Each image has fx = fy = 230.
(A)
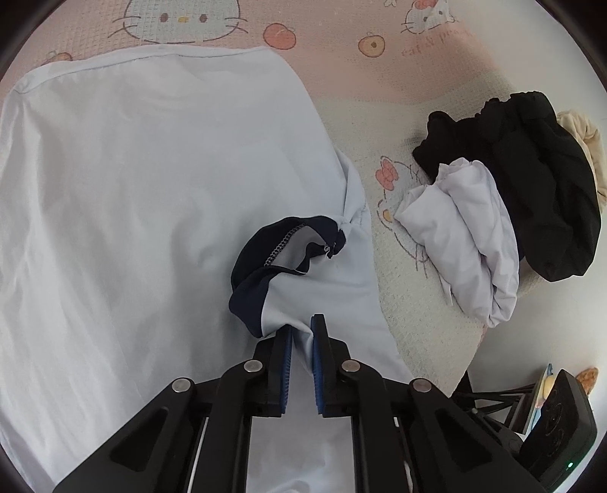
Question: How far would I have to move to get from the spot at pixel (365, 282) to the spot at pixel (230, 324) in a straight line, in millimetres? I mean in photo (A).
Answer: 100 mm

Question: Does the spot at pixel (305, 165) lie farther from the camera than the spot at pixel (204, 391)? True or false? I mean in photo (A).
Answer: true

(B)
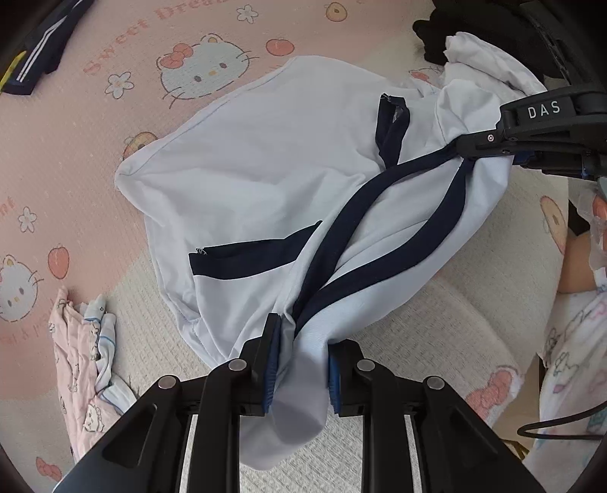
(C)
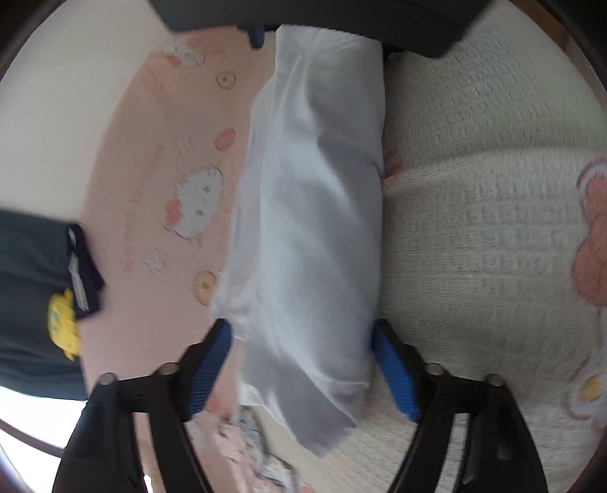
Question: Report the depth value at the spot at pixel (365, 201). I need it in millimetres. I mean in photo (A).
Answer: 185 mm

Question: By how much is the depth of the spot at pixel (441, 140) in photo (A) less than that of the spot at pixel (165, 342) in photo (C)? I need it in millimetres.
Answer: 210 mm

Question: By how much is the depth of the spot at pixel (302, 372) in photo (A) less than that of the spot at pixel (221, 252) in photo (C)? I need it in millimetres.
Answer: 378 mm

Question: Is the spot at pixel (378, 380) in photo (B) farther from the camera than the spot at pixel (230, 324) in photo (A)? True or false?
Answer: false

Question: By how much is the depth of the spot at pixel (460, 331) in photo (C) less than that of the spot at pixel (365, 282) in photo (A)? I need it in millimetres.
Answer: 72 mm

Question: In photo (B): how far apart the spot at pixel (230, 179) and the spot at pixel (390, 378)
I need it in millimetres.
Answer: 211 mm

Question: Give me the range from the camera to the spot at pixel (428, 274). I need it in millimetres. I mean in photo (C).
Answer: 118 mm

